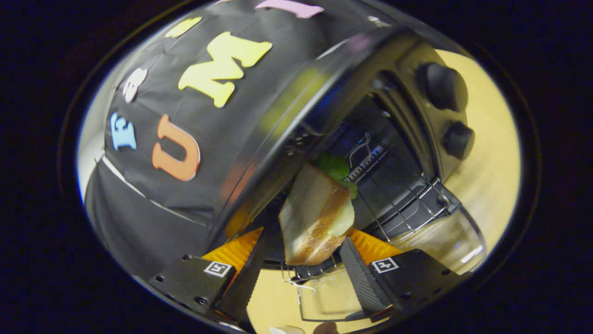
1. how far away is the surface at 425,160 from the camera in this shot
Use centimeters.
Roughly 9.7 cm from the viewpoint.
2. how far away is the surface at 418,107 from the camera in this shot
Use centimeters.
Roughly 5.9 cm from the viewpoint.
3. how far away is the surface at 400,97 from the camera in this shot
Use centimeters.
Roughly 6.0 cm from the viewpoint.
